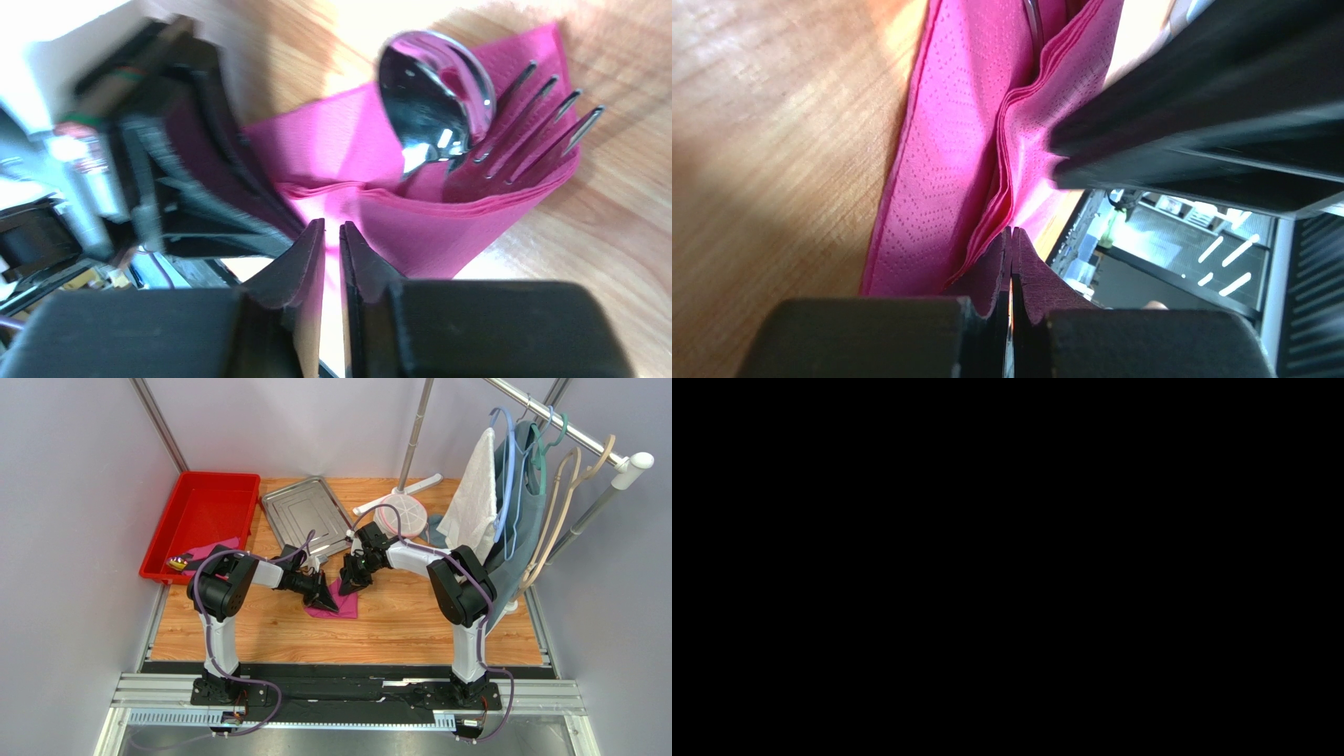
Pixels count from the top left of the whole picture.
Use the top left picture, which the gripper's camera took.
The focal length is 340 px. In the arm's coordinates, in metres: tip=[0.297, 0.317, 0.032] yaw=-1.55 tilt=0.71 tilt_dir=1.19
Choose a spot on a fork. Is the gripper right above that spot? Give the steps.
Fork: pixel (536, 134)
Where the gripper would land: (341, 216)
Offset right in the image ≈ 0.062 m
Offset up in the image ≈ 0.060 m
Image right, in the arm's axes = (cos(yaw), sin(yaw)) = (cos(-1.55), sin(-1.55)) = (0.021, -1.000)
Image up, in the arm's axes = (-sin(yaw), cos(yaw)) = (1.000, 0.021)
Move = offset right × image right + offset up × image up = 0.062 × (0.021, -1.000) + 0.060 × (1.000, 0.021) = (0.061, -0.061) m
New position = tip + move = (0.297, 0.317) + (0.061, -0.061) = (0.358, 0.256) m
Length of the move = √(0.061² + (-0.061)²) = 0.086 m
Lined up (within 0.02 m)? 0.086 ≥ 0.02, so no
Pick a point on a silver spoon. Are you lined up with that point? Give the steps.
Silver spoon: pixel (434, 78)
Where the gripper would land: (341, 216)
Offset right in the image ≈ 0.037 m
Offset up in the image ≈ 0.072 m
Image right, in the arm's axes = (cos(yaw), sin(yaw)) = (cos(-1.55), sin(-1.55)) = (0.021, -1.000)
Image up, in the arm's axes = (-sin(yaw), cos(yaw)) = (1.000, 0.021)
Move = offset right × image right + offset up × image up = 0.037 × (0.021, -1.000) + 0.072 × (1.000, 0.021) = (0.073, -0.035) m
New position = tip + move = (0.297, 0.317) + (0.073, -0.035) = (0.370, 0.282) m
Length of the move = √(0.073² + (-0.035)²) = 0.081 m
Lined up (within 0.02 m)? 0.081 ≥ 0.02, so no
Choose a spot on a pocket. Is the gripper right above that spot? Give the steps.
Pocket: pixel (442, 229)
Where the gripper would land: (341, 216)
Offset right in the image ≈ 0.047 m
Offset up in the image ≈ 0.024 m, ignoring height (the point only appears below the landing spot because of the viewpoint)
Image right, in the arm's axes = (cos(yaw), sin(yaw)) = (cos(-1.55), sin(-1.55)) = (0.021, -1.000)
Image up, in the arm's axes = (-sin(yaw), cos(yaw)) = (1.000, 0.021)
Move = offset right × image right + offset up × image up = 0.047 × (0.021, -1.000) + 0.024 × (1.000, 0.021) = (0.025, -0.046) m
New position = tip + move = (0.297, 0.317) + (0.025, -0.046) = (0.322, 0.271) m
Length of the move = √(0.025² + (-0.046)²) = 0.052 m
Lined up (within 0.02 m)? 0.052 ≥ 0.02, so no
